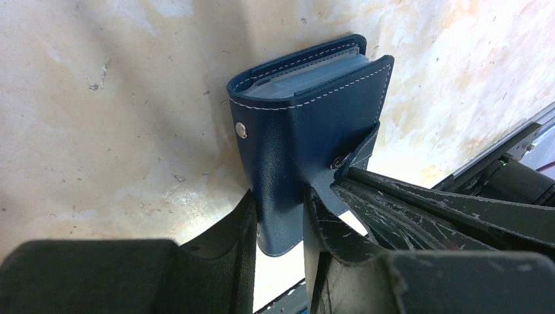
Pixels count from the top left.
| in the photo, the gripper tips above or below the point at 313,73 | Below. |
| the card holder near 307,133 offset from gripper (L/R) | Right by 1 centimeter. |
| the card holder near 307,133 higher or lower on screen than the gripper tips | Higher. |
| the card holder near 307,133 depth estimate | 11 centimeters. |
